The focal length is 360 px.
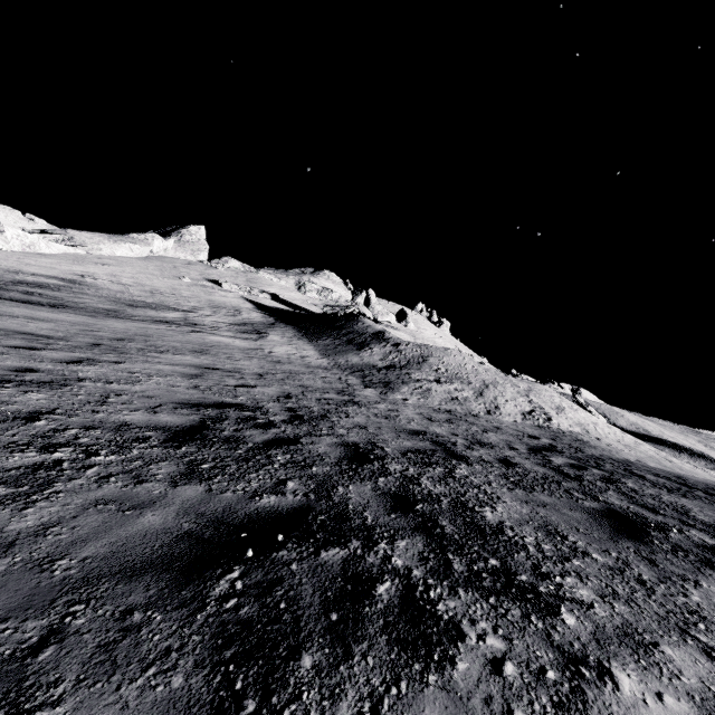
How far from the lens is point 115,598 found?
163 centimetres

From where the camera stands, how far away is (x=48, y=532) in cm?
204

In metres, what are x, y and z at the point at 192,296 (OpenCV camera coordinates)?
(-13.45, -4.97, 29.19)

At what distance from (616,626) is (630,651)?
0.20m

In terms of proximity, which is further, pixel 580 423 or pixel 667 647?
pixel 580 423

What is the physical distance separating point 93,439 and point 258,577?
8.83 feet

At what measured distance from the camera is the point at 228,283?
120ft

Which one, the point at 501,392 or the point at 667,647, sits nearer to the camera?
the point at 667,647

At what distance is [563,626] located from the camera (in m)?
1.93

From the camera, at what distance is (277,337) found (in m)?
21.6

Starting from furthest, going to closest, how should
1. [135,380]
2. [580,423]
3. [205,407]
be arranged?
[580,423] → [135,380] → [205,407]

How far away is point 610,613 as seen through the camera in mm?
2107

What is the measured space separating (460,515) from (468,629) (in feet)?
4.84

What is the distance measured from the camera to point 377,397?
12.2 metres

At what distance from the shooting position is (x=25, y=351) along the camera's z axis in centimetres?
652

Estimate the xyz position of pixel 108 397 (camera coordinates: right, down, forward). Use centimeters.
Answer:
(-351, 56, 505)

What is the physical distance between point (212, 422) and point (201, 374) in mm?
3913

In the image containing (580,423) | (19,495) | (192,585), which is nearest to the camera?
(192,585)

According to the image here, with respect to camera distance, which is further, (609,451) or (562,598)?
(609,451)

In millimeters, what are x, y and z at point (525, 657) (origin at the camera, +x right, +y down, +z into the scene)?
(782, 1395, 1663)

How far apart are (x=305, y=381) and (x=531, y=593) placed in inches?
390

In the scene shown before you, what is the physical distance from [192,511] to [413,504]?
187 centimetres

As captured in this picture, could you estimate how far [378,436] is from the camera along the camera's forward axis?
248 inches
